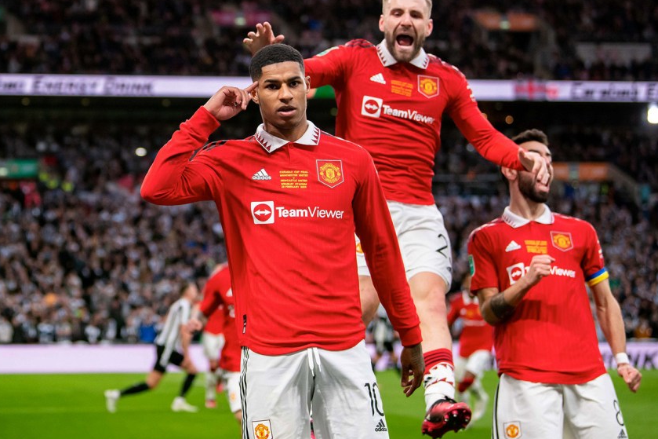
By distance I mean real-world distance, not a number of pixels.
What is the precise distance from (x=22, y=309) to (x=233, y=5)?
1632 cm

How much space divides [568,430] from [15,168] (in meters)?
32.0

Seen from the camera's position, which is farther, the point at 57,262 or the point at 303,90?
the point at 57,262

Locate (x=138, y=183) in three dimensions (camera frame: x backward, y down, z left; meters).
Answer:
(-36.49, -1.32, 6.97)

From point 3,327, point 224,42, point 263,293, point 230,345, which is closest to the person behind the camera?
point 263,293

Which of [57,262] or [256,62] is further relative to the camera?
[57,262]

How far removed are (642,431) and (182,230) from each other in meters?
21.2

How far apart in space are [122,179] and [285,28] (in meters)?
8.53

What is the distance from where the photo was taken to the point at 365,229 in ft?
16.1

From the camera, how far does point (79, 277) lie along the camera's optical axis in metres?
30.3

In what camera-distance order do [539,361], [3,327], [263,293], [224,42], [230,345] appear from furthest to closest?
[224,42] > [3,327] > [230,345] > [539,361] > [263,293]

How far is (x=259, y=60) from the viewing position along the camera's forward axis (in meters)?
4.77

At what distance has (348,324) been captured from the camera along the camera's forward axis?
465 cm

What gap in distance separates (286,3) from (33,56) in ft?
35.2

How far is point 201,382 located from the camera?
80.3 ft

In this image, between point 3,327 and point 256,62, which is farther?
point 3,327

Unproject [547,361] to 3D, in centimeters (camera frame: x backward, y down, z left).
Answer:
(-632, 89, -137)

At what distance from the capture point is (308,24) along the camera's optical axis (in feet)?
126

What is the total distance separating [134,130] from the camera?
3901 cm

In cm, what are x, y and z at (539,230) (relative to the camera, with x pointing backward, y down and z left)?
(-670, 7, -140)

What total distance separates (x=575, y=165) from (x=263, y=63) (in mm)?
34687

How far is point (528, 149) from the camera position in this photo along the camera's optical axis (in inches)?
262

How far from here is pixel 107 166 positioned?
120 ft
